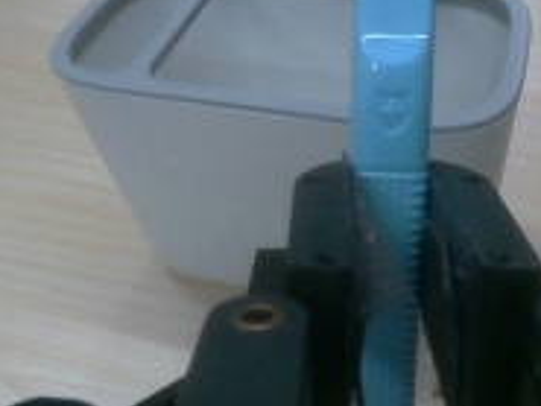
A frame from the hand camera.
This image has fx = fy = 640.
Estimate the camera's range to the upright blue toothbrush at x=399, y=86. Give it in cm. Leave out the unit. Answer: 8.7
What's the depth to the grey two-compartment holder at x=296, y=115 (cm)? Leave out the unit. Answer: 17.3
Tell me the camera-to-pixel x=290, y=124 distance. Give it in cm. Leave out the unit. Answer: 17.6
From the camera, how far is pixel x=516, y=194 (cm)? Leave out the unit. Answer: 28.3
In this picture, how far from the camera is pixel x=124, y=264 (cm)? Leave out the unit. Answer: 29.9
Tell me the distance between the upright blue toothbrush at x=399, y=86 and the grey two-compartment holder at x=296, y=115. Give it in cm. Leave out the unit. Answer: 8.7
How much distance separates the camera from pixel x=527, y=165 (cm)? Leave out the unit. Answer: 29.4
